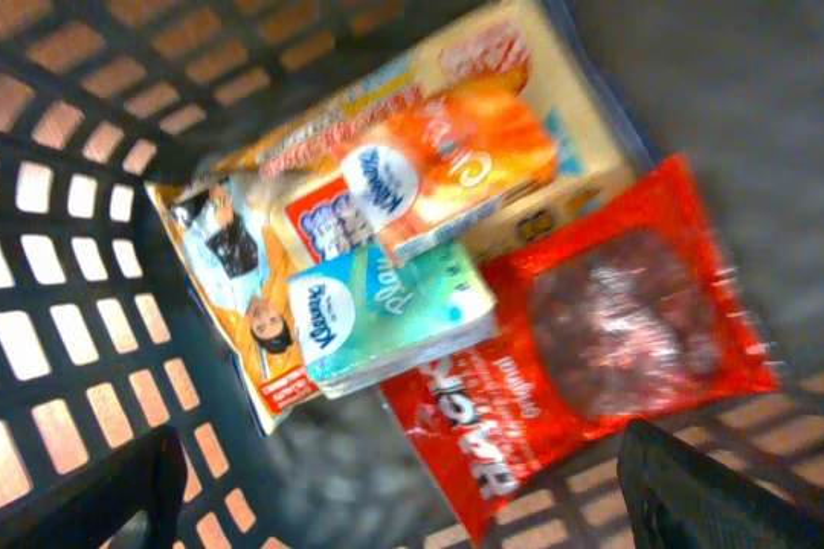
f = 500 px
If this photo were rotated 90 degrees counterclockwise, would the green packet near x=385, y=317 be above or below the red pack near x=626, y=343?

Below.

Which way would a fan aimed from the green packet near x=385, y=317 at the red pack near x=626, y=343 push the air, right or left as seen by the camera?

Right.

